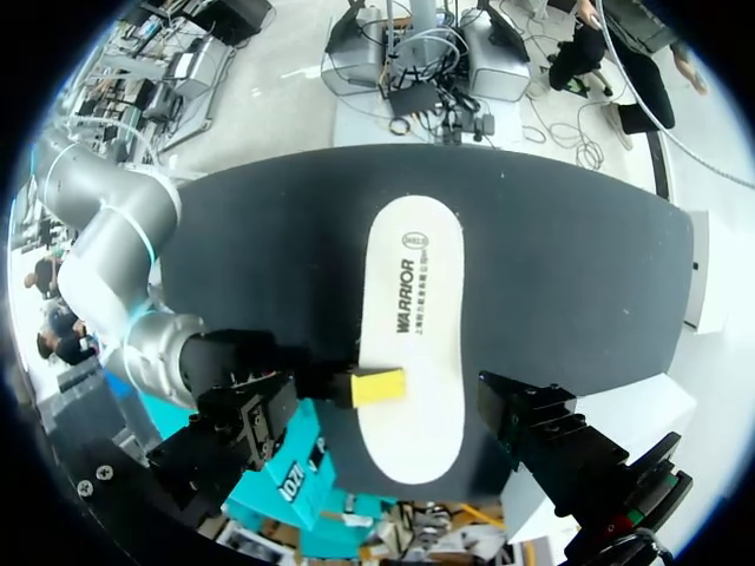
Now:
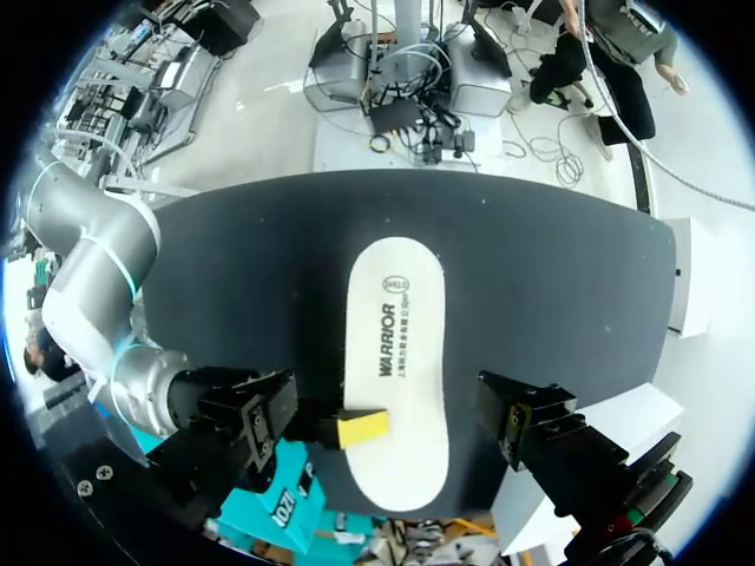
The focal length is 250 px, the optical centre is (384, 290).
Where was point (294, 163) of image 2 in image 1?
[313, 145]
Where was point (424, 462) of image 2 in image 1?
[438, 431]
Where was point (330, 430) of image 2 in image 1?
[344, 388]
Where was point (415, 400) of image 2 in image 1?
[432, 360]
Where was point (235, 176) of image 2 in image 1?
[254, 159]
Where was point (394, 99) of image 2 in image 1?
[413, 83]
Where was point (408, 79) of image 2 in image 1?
[426, 63]
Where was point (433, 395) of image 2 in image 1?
[450, 356]
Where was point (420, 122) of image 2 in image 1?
[439, 105]
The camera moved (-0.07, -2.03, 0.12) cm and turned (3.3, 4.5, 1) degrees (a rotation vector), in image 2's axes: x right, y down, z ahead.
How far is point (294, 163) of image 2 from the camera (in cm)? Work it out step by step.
Same point in image 1: (313, 145)
Lens distortion: too large to triangulate
Depth by eye ≈ 100.5 cm
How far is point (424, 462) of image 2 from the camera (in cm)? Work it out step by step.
Same point in image 1: (438, 431)
Lens distortion: too large to triangulate
Depth by eye ≈ 16.9 cm
